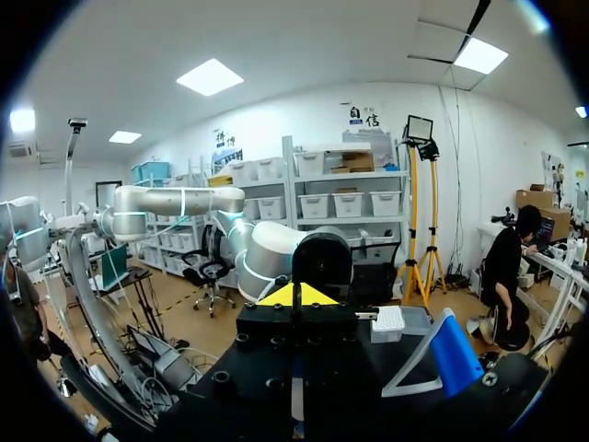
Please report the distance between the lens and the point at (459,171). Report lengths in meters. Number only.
1.77

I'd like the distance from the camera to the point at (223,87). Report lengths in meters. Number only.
1.87

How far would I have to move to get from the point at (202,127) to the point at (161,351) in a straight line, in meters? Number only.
3.20

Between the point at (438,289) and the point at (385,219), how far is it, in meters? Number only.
1.26

